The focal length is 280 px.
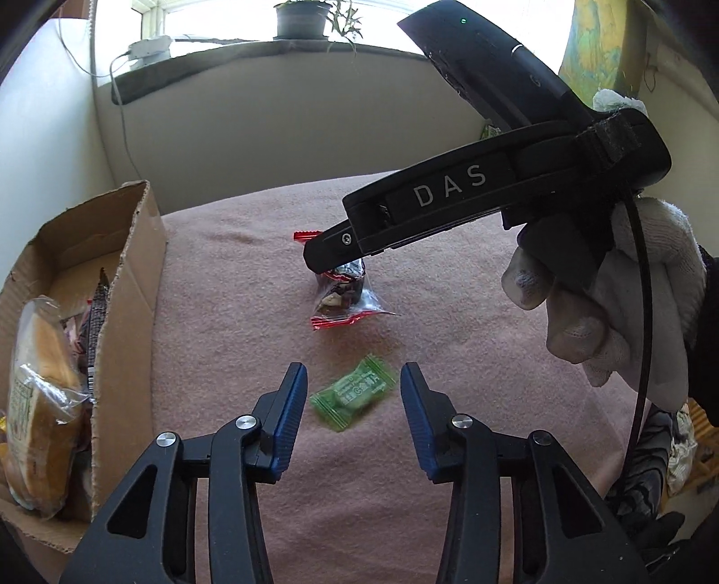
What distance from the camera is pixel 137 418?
0.322 feet

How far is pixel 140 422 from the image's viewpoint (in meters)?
0.10

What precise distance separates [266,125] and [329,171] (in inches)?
9.03

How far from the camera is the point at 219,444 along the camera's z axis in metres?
0.06

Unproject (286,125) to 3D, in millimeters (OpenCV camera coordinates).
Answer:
(-163, -421, 562)

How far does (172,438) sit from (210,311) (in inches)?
4.85

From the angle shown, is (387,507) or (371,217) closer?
(371,217)

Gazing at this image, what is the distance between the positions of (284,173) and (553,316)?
0.71 m

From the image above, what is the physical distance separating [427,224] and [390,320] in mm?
113

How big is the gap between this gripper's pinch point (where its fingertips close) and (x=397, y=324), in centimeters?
6.3

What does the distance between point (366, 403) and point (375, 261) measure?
11.6 centimetres

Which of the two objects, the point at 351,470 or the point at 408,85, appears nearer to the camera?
the point at 351,470

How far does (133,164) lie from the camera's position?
0.44 metres

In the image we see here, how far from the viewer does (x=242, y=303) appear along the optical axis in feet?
0.59

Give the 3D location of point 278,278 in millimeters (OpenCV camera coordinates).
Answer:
(-55, -15, 197)

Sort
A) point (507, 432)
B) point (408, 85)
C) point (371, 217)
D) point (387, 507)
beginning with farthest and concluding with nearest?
point (408, 85) → point (507, 432) → point (387, 507) → point (371, 217)

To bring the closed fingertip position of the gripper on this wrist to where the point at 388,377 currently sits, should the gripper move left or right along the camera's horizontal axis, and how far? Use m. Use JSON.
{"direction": "right", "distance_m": 0.020}

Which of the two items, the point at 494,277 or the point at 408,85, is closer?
the point at 494,277

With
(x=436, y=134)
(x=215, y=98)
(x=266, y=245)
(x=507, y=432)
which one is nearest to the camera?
(x=507, y=432)

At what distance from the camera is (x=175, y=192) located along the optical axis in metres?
0.55

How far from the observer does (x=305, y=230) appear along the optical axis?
23.6 centimetres

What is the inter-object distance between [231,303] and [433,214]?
15.2 cm

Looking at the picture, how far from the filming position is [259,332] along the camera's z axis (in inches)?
6.59

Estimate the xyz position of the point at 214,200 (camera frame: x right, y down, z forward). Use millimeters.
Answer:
(-362, -254, 617)

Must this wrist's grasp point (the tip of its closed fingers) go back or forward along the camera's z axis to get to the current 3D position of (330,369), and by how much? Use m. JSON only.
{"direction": "forward", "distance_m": 0.028}

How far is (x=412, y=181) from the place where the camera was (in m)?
0.07

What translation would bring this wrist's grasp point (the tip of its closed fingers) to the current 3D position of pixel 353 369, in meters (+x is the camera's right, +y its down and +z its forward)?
(0.000, 0.007, 0.029)
